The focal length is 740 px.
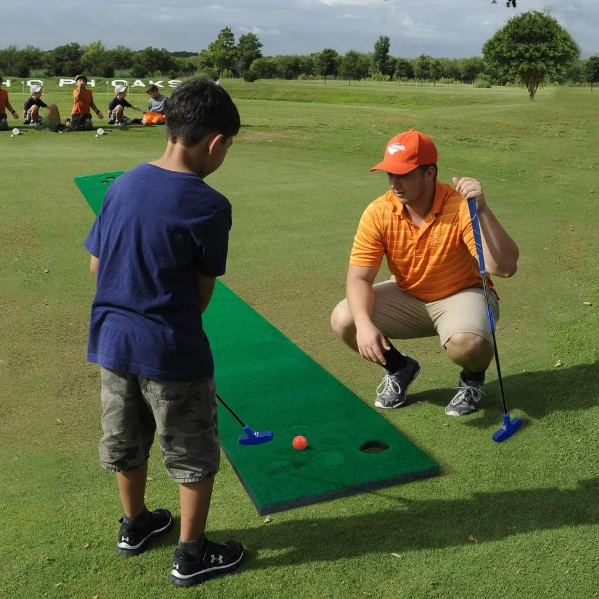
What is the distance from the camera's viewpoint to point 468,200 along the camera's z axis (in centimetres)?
386

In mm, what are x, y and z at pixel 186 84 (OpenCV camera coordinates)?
(-389, -742, 2551)

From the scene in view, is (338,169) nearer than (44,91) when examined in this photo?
Yes

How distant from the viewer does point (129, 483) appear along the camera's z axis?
289 cm

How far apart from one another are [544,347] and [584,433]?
1.35 m

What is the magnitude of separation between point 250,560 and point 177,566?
0.31 metres

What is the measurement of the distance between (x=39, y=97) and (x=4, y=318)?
1542 cm

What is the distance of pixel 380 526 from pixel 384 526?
2 centimetres

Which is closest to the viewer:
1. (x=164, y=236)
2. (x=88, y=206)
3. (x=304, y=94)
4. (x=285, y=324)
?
(x=164, y=236)

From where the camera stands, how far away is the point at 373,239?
4250 millimetres

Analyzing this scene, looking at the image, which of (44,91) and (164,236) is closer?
(164,236)

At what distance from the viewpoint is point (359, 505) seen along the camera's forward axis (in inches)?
130

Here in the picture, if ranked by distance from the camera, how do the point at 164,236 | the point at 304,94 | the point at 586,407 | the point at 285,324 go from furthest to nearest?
the point at 304,94
the point at 285,324
the point at 586,407
the point at 164,236

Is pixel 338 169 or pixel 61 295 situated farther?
pixel 338 169

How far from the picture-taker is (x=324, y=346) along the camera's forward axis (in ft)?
17.3

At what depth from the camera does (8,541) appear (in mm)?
3045

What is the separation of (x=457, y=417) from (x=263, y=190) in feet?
23.7

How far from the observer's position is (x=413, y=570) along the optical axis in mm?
2824

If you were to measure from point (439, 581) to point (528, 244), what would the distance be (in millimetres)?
5983

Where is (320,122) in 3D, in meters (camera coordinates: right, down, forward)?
(0.61, -5.07, 21.23)

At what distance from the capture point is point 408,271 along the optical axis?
436 centimetres

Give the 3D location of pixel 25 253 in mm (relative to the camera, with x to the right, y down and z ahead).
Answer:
(-2798, -468, 7562)

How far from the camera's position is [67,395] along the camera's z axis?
14.7 feet
